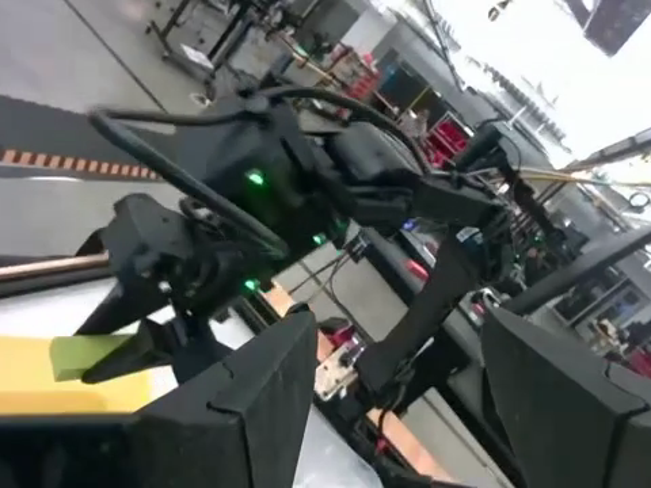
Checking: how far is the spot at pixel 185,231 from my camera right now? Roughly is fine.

28 cm

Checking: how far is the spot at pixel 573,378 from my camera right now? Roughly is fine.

6 cm

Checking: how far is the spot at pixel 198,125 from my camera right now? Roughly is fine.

26 cm

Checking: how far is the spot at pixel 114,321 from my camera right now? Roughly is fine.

33 cm

